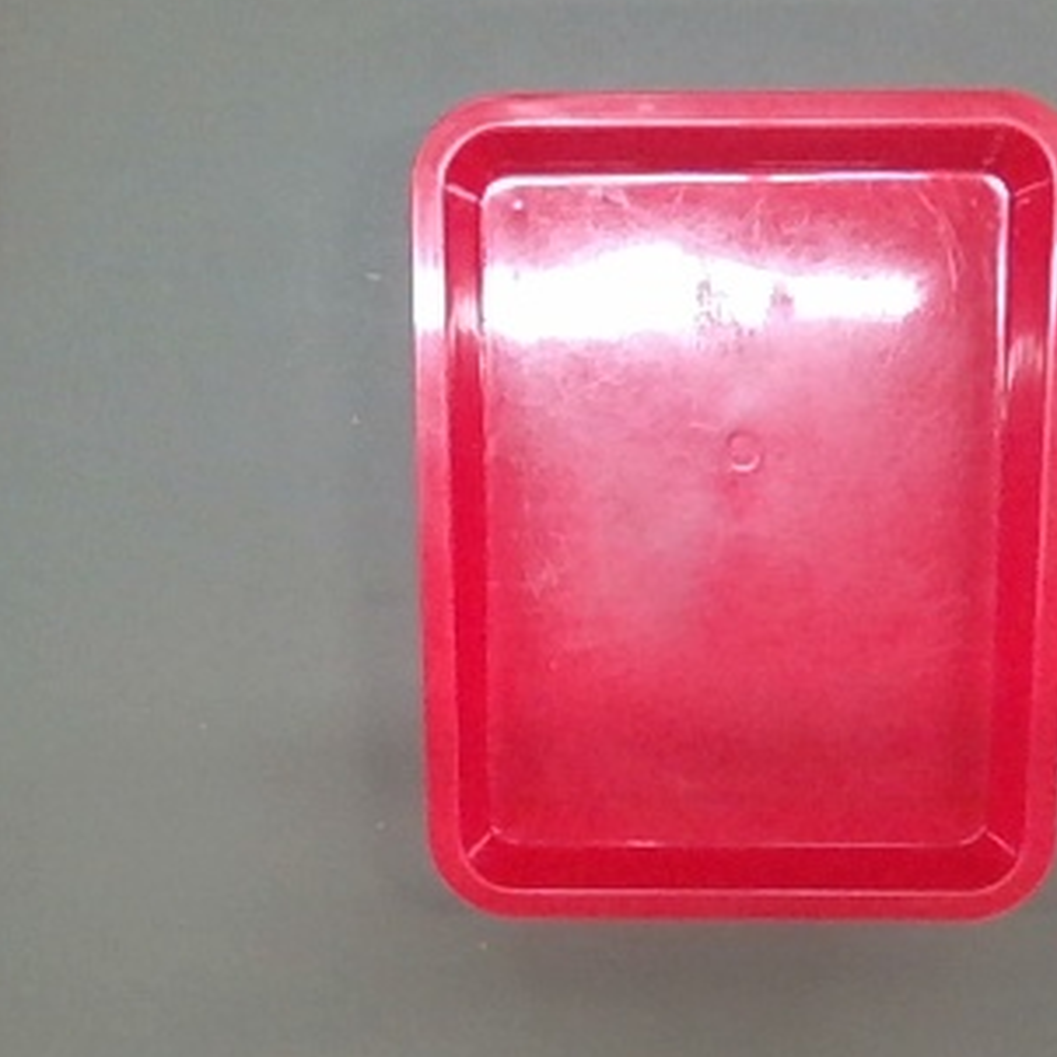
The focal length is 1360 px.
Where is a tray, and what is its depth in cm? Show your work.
Position in the image: (747, 341)
Edge pixels: (750, 96), (750, 915)
Size in the image = 915 - 96 = 819 px
True size ≈ 32.7 cm
Distance = focal length * true size / size in the image = 1360 * 32.7 / 819 = 54.3 cm
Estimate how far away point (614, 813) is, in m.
0.595
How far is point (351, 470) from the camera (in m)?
0.576
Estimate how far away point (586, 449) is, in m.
0.570
